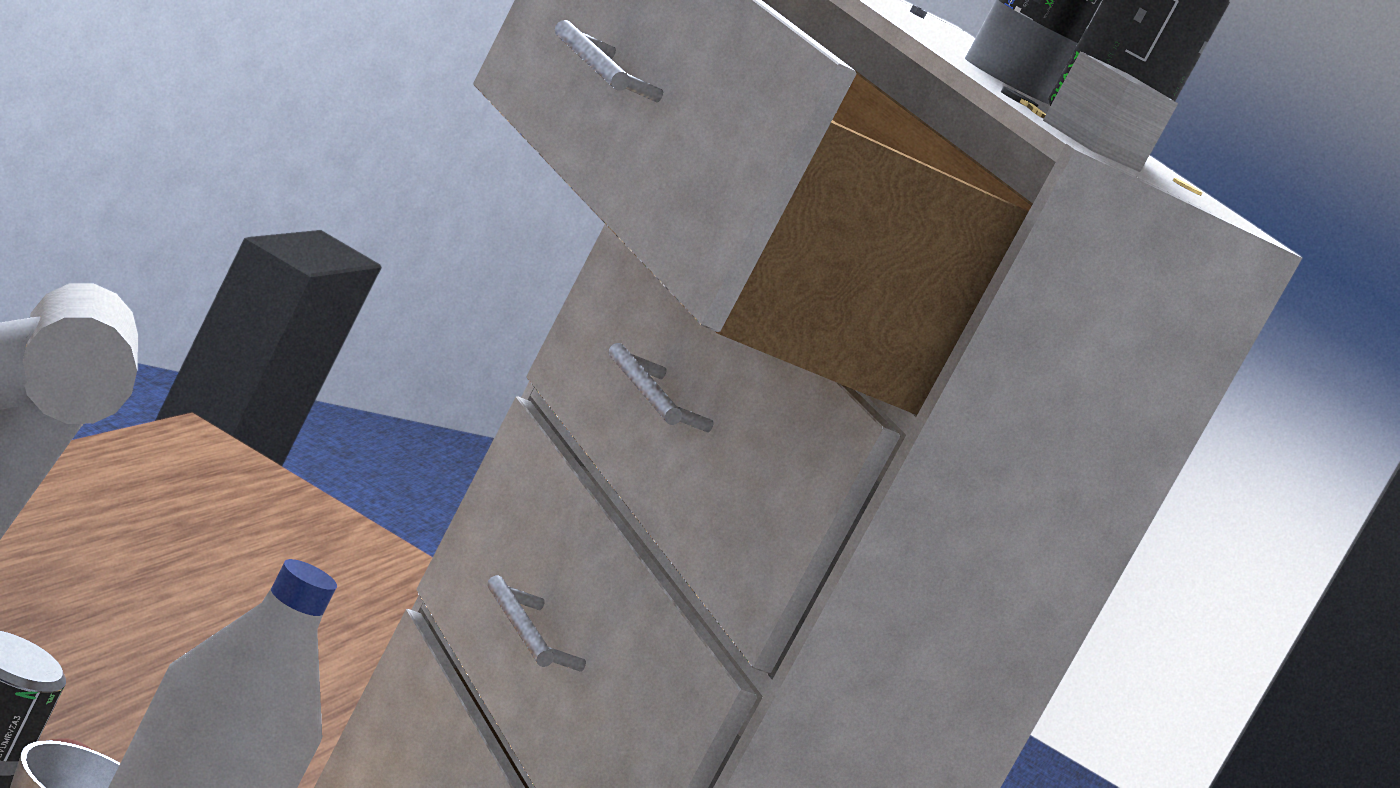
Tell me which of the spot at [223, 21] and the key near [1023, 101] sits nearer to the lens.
The key near [1023, 101]
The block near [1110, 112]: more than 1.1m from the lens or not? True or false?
True
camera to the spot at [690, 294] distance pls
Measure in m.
1.60m
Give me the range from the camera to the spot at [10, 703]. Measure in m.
1.76m
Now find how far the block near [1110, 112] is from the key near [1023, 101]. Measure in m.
0.08m
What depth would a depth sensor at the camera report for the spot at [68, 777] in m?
1.76m
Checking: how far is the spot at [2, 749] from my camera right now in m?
1.77m
